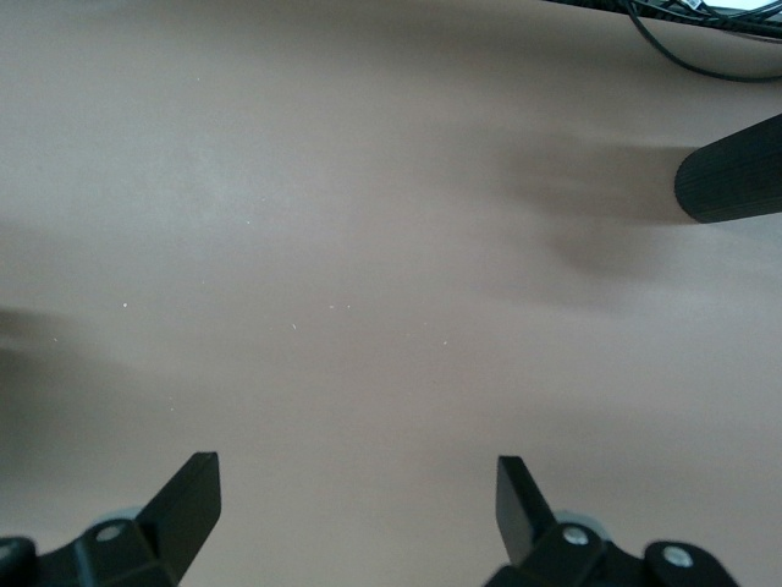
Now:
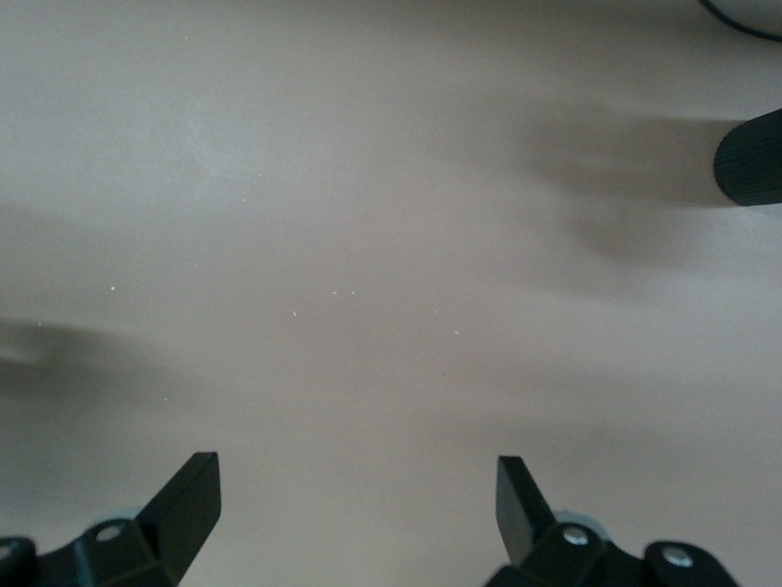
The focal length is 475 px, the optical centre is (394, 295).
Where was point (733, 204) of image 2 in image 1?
[694, 222]
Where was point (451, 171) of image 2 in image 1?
[437, 195]
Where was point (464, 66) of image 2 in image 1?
[447, 101]
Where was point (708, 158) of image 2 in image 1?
[669, 180]
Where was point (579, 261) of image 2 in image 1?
[557, 274]
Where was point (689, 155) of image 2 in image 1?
[652, 178]
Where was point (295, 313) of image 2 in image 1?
[294, 326]
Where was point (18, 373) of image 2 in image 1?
[32, 387]
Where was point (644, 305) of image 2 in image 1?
[618, 314]
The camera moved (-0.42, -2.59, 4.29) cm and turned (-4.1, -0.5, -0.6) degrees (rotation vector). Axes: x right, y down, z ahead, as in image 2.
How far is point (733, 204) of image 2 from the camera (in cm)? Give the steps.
In image 1: (694, 222)
Lens distortion: small
Without the rotation = (694, 222) rotated by (4.1, 0.5, 0.6) degrees = (705, 189)
Parallax in x = 705 - 733 = -28 px
Pixels from centre = 705 - 394 = 311 px
Depth = (focal length · move right - pixels from centre · move ahead) / parallax = (475 · (-0.42) - 311 · 4.29) / (-28) = (-199.5 - 1334.19) / (-28) = -1533.69 / (-28) = 54.8 cm
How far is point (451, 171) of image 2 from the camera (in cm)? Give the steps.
In image 1: (437, 195)
Lens distortion: small
Without the rotation = (437, 195) rotated by (4.1, 0.5, 0.6) degrees = (443, 159)
Parallax in y = 159 - 171 = -12 px
Pixels from centre = 159 - 295 = -136 px
Depth = (focal length · move down - pixels from centre · move ahead) / parallax = (475 · (-2.59) - (-136) · 4.29) / (-12) = (-1230.25 - (-583.44)) / (-12) = -646.81 / (-12) = 53.9 cm
